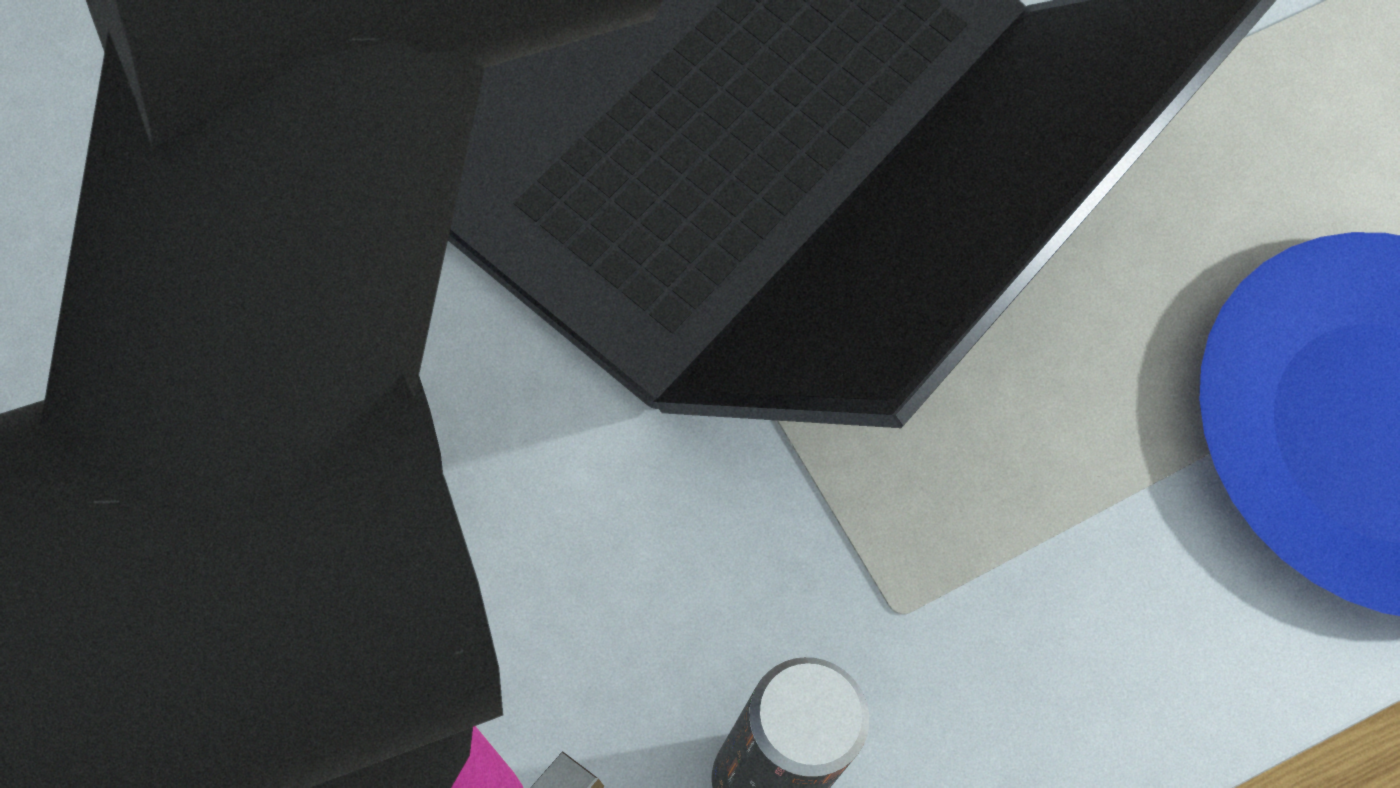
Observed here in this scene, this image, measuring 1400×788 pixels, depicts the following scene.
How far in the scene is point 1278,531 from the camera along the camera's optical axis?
1.139 metres

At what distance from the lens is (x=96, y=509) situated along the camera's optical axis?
429mm

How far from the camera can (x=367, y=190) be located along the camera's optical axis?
16.65 inches

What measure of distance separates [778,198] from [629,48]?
0.396 feet

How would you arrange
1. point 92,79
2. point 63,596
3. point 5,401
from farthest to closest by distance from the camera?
point 92,79 → point 5,401 → point 63,596

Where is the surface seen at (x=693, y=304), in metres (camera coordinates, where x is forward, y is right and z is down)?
(1.155, -0.003, -0.047)

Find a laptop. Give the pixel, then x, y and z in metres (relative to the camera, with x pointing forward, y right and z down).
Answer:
[815, 184], at (1.193, 0.063, -0.114)

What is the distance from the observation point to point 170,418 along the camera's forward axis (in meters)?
0.427

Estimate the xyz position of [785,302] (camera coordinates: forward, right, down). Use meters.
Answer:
(1.128, 0.044, -0.047)

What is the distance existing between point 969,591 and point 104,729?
2.452 ft

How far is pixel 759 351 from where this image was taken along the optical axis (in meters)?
1.099

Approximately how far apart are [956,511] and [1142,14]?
0.276 m

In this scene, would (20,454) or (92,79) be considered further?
(92,79)

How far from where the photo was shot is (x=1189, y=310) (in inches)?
47.40

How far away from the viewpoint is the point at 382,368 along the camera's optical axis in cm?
44.2

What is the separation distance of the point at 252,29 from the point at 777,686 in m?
0.600

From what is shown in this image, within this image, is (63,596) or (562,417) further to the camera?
(562,417)

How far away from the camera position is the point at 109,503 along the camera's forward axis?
430mm
